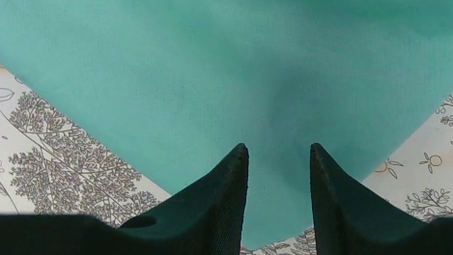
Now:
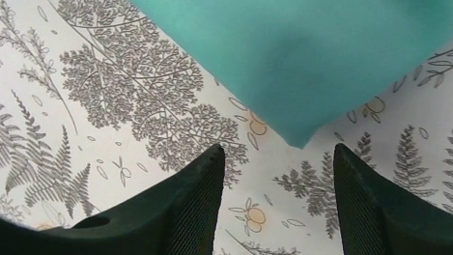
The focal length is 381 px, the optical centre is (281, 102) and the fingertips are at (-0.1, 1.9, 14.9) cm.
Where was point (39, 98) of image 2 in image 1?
out of view
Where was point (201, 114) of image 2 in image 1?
[140, 199]
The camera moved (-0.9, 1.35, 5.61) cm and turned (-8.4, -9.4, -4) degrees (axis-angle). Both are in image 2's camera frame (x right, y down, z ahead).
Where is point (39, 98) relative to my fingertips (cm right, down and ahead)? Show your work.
Same point in image 1: out of view, so can't triangulate
Depth ≈ 23.3 cm
Right of the camera ≈ -15.0 cm
Down from the camera ≈ -0.3 cm
Offset = (right, down, depth) − fingertips = (-15.0, -0.3, 23.3) − (-0.1, 1.9, 14.9) = (-14.9, -2.2, 8.4) cm
Would the fingertips close on that exact spot? no
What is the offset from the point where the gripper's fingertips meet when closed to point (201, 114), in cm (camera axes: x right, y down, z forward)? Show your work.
Same point in image 1: (140, 199)
Lens distortion: small, but the point shifts too little to triangulate reliably
Depth ≈ 18.9 cm
Right of the camera = (x − centre x) × depth ÷ focal length = (201 − 281) × 18.9 ÷ 381 = -4.0 cm
Down from the camera = (y − centre y) × depth ÷ focal length = (114 − 102) × 18.9 ÷ 381 = 0.6 cm
Offset = (right, down, depth) − fingertips = (-4.0, 0.6, 18.9) − (-0.1, 1.9, 14.9) = (-3.9, -1.3, 4.0) cm
Would the fingertips close on that exact spot? no
